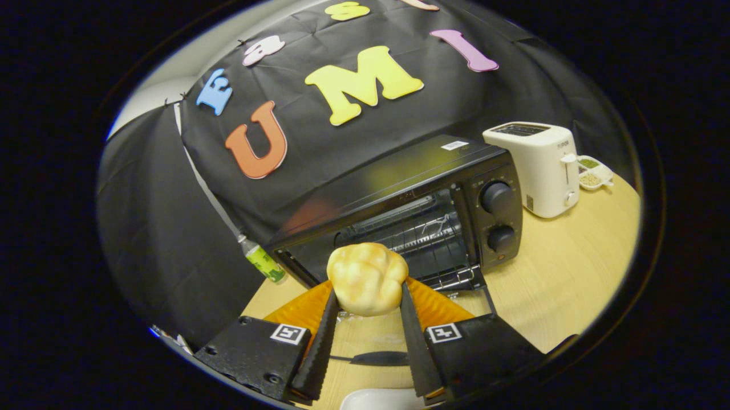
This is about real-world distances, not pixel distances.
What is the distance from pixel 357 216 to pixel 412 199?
0.180 feet

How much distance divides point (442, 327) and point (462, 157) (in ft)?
0.56

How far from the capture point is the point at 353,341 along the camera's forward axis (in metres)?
0.21

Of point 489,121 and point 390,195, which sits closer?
point 390,195

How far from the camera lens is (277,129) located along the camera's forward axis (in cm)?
55.1

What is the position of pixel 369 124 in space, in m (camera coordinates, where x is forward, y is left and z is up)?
(0.524, 0.001, 0.298)

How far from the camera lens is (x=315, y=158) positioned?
0.58 meters

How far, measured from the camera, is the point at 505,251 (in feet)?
0.57

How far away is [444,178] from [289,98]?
2.196 feet

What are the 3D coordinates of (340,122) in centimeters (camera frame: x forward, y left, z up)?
(53.0, 9.8, 31.8)

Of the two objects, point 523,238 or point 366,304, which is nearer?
point 366,304

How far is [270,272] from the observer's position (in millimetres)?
443

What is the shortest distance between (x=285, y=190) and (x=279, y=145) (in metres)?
0.20

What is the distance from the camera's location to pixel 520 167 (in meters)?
0.22

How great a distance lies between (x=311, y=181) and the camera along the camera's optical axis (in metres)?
0.61

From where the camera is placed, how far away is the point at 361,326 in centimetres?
23.4

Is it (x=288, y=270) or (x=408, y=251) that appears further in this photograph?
(x=408, y=251)
